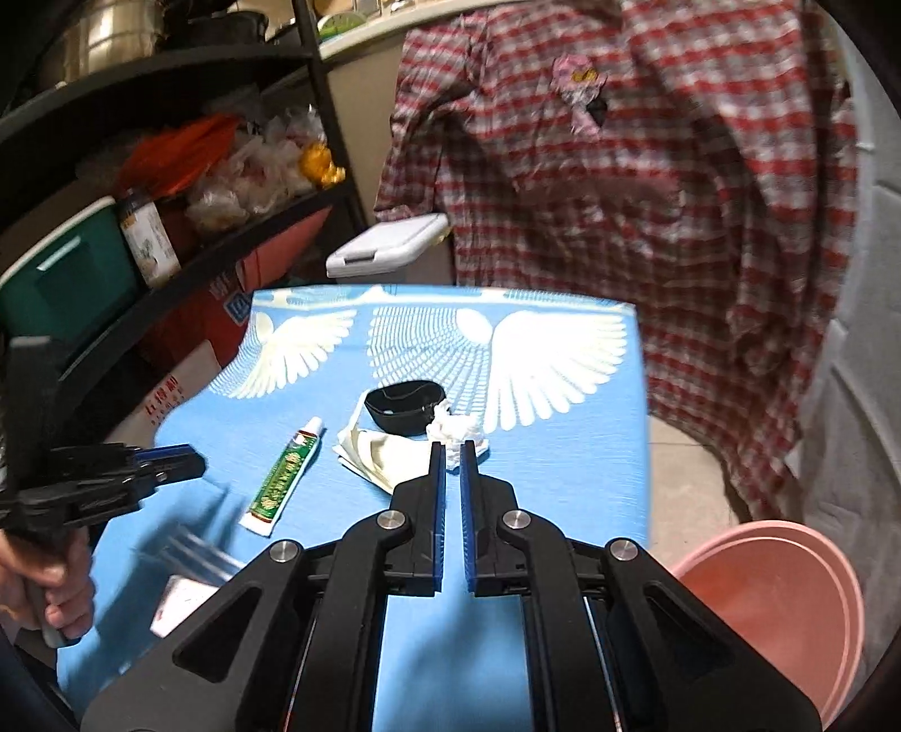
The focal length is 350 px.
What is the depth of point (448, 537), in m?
0.186
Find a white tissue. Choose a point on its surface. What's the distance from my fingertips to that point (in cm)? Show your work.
Where the fingertips would meet: at (453, 464), depth ~ 12.9 cm
White tissue: at (451, 431), depth ~ 22.2 cm
Ahead = object depth - fingertip depth = 22.2 - 12.9 = 9.3 cm
Right of the fingertips ~ 0.0 cm
Down from the fingertips ~ 0.3 cm
Distance = sqrt(ahead**2 + right**2 + down**2) = sqrt(9.3**2 + 0.0**2 + 0.3**2) = 9.3 cm
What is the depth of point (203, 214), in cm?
45.0
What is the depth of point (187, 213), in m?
0.433
